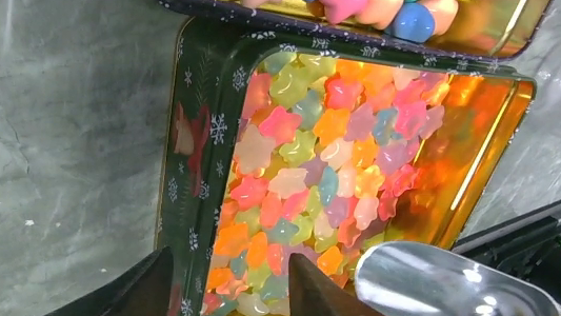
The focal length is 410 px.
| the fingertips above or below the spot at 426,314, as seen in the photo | above |
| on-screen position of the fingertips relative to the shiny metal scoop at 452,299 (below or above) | above |
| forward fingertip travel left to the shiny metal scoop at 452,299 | 3.1cm |
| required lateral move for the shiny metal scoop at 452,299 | right |
